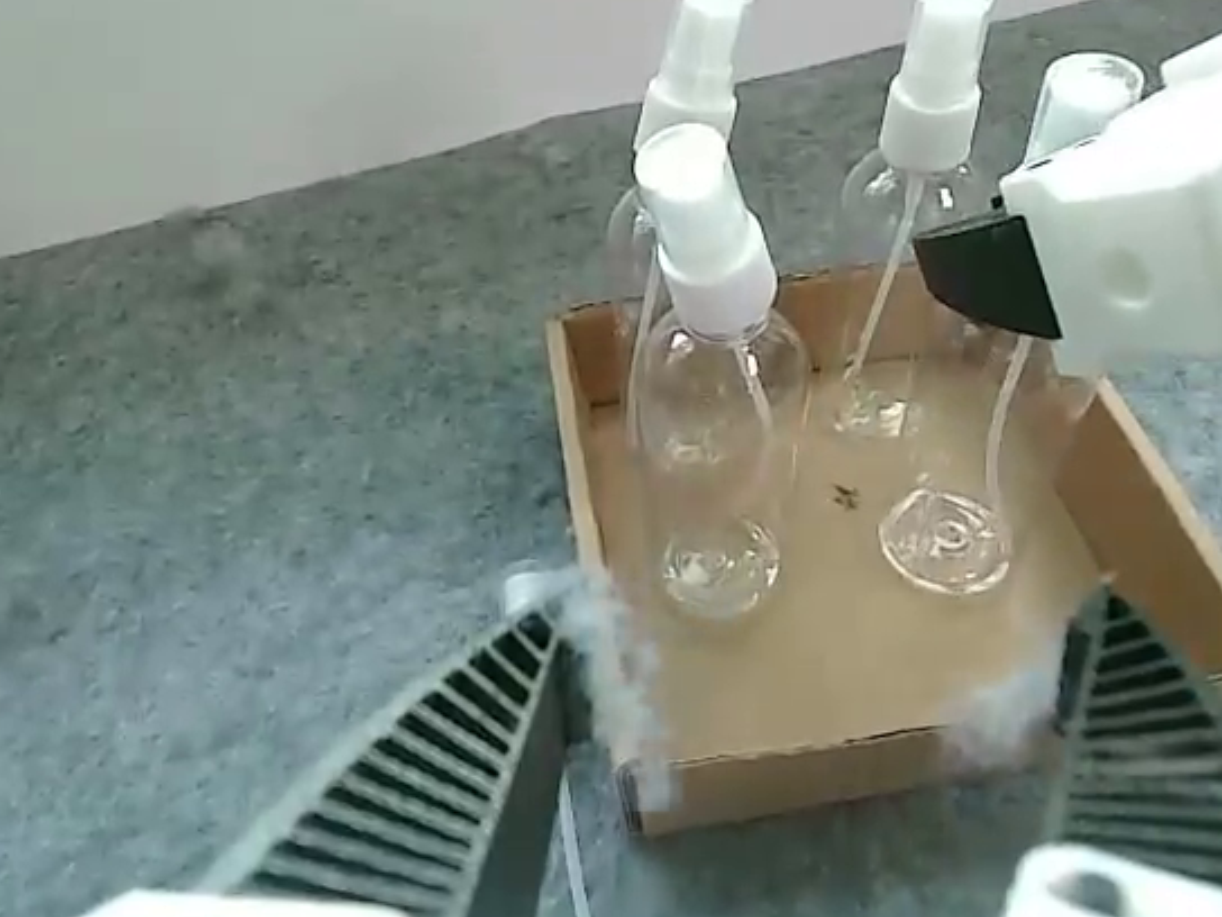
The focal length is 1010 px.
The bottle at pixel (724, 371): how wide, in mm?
40
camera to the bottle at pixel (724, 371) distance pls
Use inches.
8.9
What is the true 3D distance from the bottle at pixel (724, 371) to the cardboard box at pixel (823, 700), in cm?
9.8
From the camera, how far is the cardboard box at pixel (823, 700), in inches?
10.6
